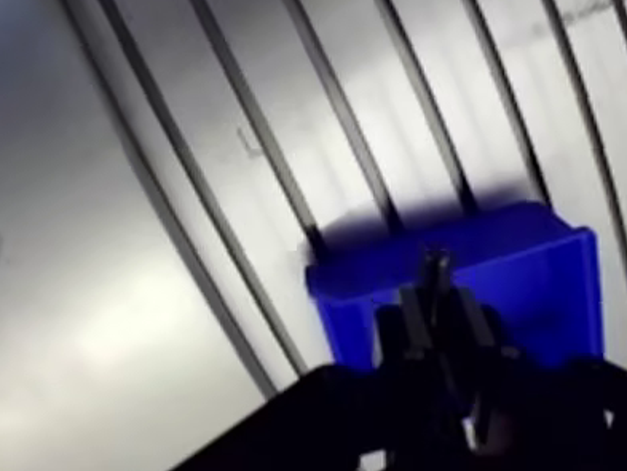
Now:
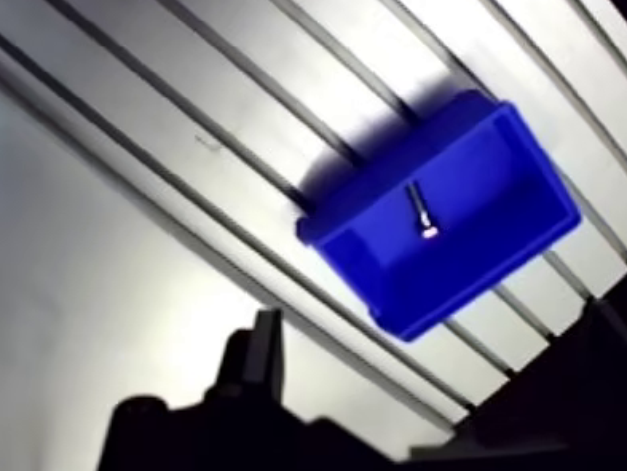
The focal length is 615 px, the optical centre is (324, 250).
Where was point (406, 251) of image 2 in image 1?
hidden
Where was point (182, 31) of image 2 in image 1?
[279, 14]
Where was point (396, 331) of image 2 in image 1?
hidden
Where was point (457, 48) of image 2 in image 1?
[541, 155]
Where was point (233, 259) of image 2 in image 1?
[219, 282]
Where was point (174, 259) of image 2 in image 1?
[157, 257]
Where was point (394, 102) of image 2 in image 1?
[459, 184]
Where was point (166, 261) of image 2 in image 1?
[147, 255]
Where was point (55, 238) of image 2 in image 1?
[32, 179]
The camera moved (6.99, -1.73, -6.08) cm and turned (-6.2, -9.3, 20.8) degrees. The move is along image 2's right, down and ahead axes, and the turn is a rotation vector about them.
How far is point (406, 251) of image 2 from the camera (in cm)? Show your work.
Same point in image 1: hidden, so can't triangulate
Depth ≈ 47.4 cm
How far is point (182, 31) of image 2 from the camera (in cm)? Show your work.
Same point in image 1: (279, 14)
Lens distortion: too large to triangulate
Depth ≈ 39.5 cm
